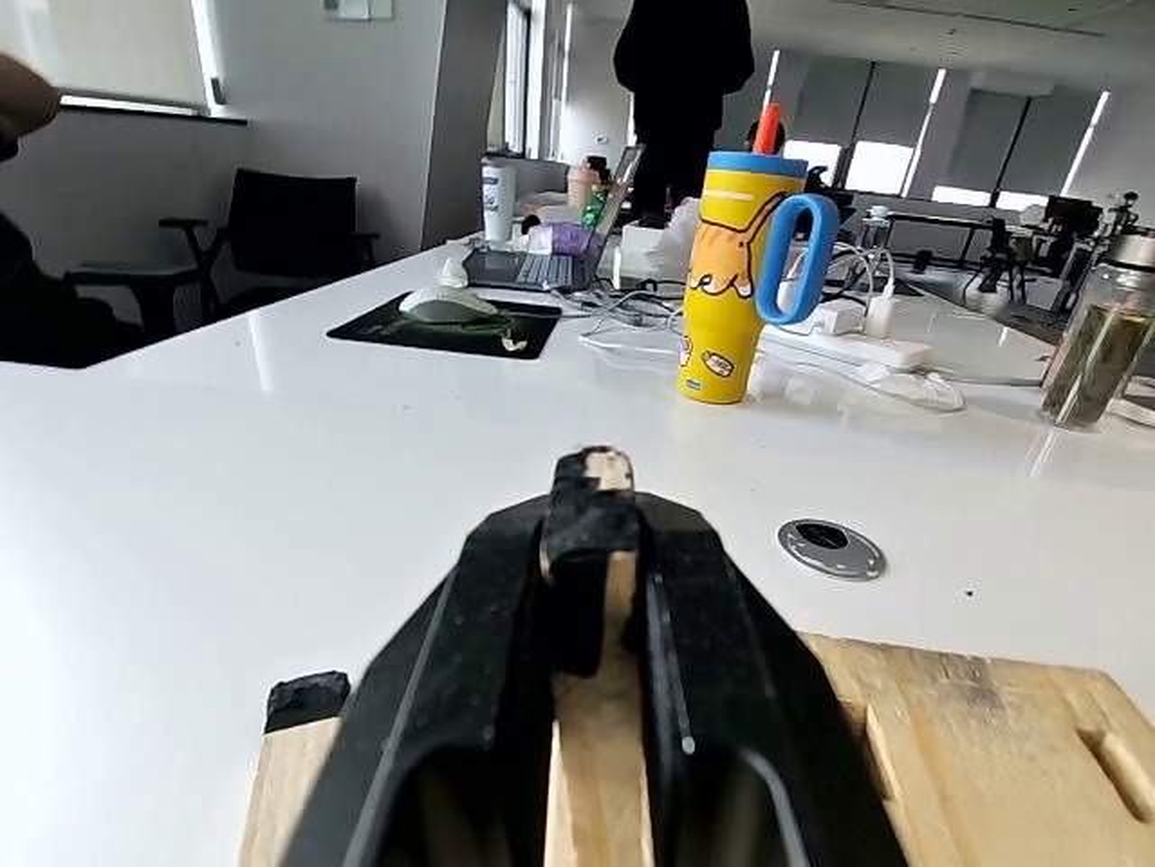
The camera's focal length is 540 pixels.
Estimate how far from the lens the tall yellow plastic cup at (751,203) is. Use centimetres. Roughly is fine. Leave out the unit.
43

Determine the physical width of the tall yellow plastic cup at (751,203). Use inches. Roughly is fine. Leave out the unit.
4

